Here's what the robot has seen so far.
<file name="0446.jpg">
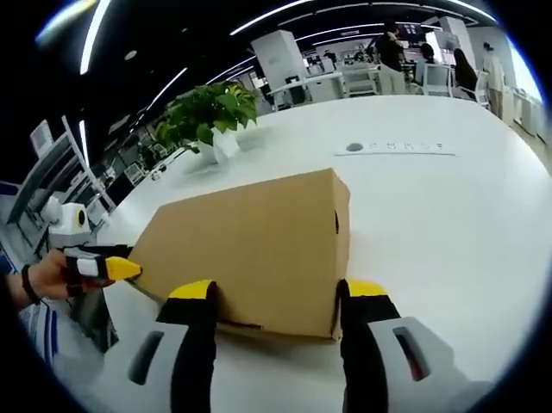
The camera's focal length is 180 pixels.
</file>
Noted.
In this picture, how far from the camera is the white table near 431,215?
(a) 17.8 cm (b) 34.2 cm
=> (a) 17.8 cm
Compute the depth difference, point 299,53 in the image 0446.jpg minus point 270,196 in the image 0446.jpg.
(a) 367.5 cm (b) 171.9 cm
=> (a) 367.5 cm
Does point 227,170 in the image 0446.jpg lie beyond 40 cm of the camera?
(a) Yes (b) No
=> (a) Yes
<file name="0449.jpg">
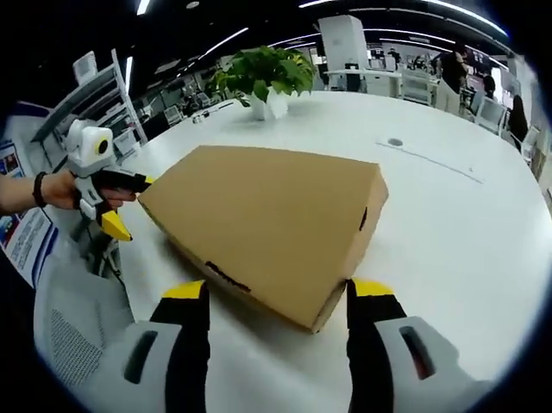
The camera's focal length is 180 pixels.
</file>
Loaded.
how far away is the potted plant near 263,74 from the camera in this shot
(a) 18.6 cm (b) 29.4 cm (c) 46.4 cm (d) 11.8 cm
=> (c) 46.4 cm
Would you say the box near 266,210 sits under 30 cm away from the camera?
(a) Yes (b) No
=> (a) Yes
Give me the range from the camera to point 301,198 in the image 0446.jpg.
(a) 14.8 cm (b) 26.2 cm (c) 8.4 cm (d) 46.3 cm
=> (a) 14.8 cm
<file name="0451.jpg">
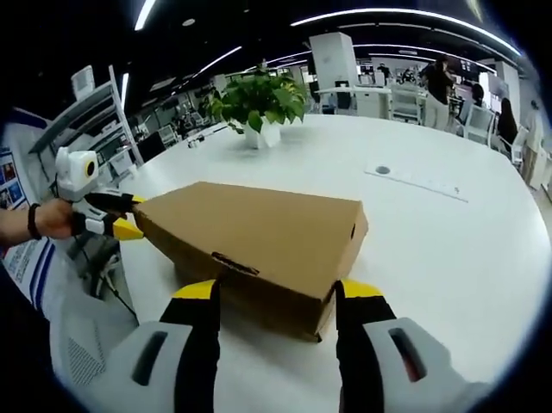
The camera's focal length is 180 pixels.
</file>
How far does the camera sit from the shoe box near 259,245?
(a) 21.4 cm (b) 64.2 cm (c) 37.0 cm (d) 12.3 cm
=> (d) 12.3 cm
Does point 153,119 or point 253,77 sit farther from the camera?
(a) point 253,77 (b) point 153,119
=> (b) point 153,119
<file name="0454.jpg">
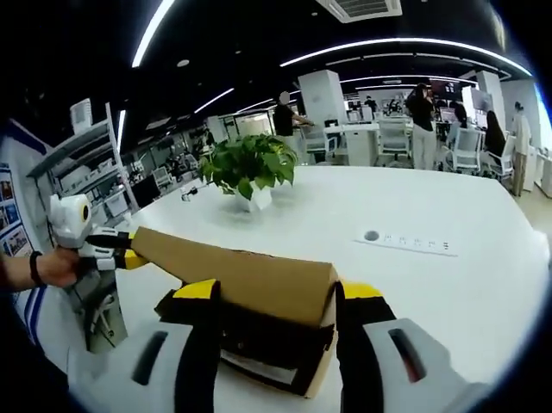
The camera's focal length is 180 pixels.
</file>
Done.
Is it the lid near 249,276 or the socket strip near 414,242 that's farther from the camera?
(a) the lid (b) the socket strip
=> (b) the socket strip
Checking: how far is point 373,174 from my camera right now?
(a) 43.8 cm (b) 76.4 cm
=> (b) 76.4 cm
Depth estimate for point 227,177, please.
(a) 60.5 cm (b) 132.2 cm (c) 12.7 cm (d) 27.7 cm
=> (a) 60.5 cm
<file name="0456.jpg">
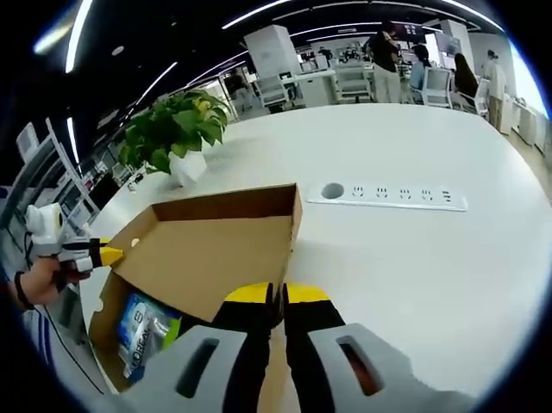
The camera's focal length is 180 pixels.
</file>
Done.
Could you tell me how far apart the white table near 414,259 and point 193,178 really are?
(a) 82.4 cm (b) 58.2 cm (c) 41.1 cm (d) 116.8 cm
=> (b) 58.2 cm
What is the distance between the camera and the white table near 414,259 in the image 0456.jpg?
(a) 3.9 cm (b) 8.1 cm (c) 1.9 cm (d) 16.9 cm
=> (d) 16.9 cm
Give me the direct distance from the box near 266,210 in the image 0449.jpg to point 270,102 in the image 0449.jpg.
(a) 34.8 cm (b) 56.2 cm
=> (b) 56.2 cm
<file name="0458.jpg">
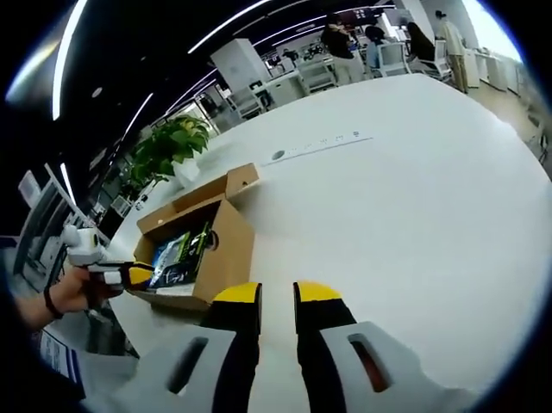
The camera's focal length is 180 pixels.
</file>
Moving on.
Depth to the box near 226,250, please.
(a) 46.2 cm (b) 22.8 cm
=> (b) 22.8 cm
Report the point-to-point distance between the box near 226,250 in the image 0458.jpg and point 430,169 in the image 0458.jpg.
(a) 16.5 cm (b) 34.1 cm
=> (b) 34.1 cm
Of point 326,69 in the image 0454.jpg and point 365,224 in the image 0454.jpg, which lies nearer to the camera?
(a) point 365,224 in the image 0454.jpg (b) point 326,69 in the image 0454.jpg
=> (a) point 365,224 in the image 0454.jpg
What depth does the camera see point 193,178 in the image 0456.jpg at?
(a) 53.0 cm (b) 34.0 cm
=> (a) 53.0 cm
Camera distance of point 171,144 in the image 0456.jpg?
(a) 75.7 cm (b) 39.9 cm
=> (b) 39.9 cm
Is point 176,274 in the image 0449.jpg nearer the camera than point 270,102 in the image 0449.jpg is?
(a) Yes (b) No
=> (a) Yes
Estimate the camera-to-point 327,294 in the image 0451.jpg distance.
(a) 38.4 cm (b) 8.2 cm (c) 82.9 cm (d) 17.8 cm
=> (b) 8.2 cm
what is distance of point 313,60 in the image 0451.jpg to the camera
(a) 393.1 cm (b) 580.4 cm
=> (a) 393.1 cm
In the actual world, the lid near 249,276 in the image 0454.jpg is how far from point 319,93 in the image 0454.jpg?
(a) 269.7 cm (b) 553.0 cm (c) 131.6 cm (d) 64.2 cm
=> (b) 553.0 cm
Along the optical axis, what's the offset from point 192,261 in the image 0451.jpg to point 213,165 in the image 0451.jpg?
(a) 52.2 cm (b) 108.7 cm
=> (a) 52.2 cm
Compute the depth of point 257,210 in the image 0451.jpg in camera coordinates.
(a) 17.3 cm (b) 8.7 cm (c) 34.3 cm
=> (a) 17.3 cm
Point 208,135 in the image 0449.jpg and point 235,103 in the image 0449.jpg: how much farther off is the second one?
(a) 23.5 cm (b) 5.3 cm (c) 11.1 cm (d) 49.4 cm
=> (d) 49.4 cm
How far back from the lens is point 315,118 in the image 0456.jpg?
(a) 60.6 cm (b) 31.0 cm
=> (a) 60.6 cm
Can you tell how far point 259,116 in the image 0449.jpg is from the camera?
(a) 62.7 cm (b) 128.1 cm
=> (a) 62.7 cm
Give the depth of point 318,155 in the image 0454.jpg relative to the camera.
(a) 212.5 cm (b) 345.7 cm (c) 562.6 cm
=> (b) 345.7 cm
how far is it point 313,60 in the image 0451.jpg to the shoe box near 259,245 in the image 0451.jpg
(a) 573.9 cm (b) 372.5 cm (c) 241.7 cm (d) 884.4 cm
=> (a) 573.9 cm
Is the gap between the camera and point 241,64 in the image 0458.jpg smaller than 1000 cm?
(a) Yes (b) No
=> (a) Yes
